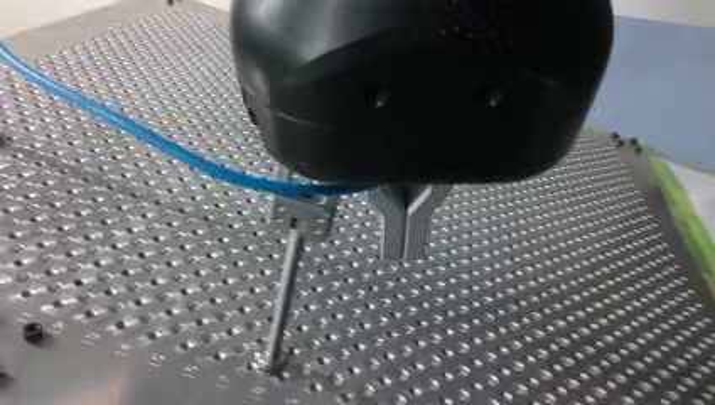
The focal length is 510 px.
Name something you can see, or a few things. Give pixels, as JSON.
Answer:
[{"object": "cable", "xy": [127, 127]}]

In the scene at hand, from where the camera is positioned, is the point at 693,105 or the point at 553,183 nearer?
the point at 553,183

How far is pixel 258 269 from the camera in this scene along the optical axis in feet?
1.238

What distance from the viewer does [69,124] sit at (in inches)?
18.38

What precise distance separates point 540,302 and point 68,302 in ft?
1.140

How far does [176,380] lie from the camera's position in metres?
0.289

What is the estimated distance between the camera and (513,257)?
0.475 metres

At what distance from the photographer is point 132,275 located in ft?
1.121

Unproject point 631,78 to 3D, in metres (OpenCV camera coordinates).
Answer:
(0.530, -0.277, 1.016)

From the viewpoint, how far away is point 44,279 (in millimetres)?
322

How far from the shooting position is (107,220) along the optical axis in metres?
0.379

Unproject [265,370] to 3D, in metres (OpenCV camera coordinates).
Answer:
(-0.059, 0.091, 0.308)

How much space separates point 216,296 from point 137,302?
0.160 ft

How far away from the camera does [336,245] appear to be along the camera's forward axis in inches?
16.71

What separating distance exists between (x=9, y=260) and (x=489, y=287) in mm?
348

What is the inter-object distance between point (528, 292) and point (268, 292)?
8.68 inches

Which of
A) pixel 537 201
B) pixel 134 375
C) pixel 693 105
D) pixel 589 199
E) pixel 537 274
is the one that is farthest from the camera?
pixel 693 105

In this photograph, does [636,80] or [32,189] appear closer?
[32,189]
